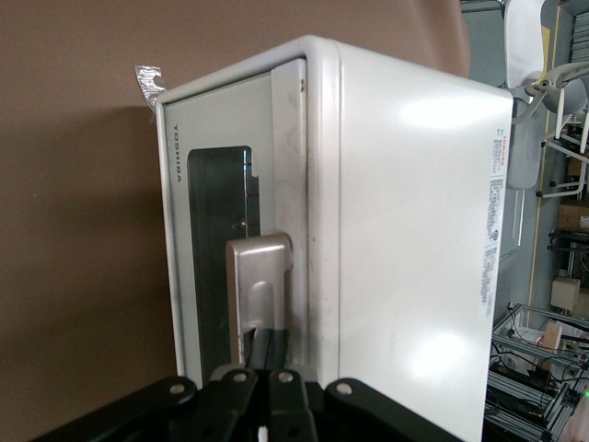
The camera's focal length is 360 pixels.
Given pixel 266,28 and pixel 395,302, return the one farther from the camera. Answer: pixel 266,28
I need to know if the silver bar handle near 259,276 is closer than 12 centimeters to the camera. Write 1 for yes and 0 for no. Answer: 0
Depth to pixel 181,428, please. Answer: 8.1 centimeters
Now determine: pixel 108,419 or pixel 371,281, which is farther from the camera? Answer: pixel 371,281
